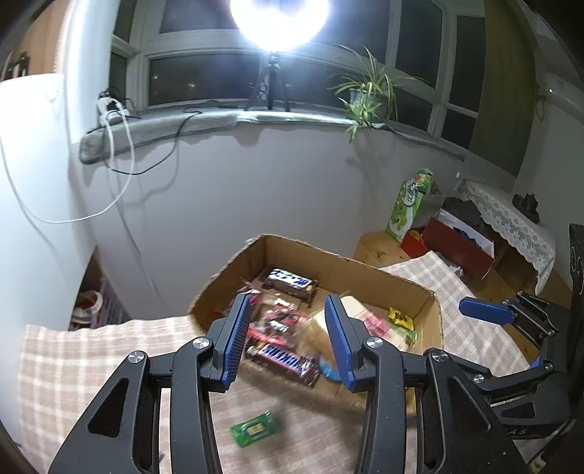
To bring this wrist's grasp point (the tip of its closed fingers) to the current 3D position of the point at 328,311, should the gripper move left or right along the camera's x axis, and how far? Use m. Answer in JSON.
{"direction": "right", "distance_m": 0.020}

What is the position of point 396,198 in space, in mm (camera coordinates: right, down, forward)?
(444, -180, 835)

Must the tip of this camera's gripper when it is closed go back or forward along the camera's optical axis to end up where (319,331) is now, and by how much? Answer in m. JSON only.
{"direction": "forward", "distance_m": 0.078}

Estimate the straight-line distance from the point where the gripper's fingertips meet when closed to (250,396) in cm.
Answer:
14.1

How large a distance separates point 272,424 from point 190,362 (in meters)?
0.166

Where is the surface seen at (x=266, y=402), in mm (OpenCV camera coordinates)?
(-22, 162, 185)

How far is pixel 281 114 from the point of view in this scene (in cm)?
50.5

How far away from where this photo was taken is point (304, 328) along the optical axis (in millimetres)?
214

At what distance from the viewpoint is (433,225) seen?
0.682 m

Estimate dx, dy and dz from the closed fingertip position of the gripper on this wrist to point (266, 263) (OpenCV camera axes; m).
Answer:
(-0.031, -0.004, 0.201)

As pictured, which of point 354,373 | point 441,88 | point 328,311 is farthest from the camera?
point 441,88

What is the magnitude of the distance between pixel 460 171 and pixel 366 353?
1.228 metres

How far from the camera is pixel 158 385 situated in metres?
0.061

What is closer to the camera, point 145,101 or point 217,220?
point 217,220

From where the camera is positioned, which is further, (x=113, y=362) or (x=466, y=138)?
(x=466, y=138)

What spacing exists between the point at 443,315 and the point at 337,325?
0.315 m

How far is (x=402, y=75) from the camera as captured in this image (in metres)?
1.173

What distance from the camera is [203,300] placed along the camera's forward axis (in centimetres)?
21.4

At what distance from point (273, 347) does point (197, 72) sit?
132.4 centimetres

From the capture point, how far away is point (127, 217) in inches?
19.89

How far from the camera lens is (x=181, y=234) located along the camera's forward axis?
0.602 m

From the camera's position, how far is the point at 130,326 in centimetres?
21.9

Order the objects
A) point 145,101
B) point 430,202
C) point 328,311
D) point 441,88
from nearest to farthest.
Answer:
point 328,311
point 430,202
point 145,101
point 441,88

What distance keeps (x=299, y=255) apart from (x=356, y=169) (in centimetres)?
49.9

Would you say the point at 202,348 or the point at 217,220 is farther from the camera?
the point at 217,220

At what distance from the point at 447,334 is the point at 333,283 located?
20.3 cm

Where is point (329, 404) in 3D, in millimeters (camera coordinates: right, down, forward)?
(41, 161, 178)
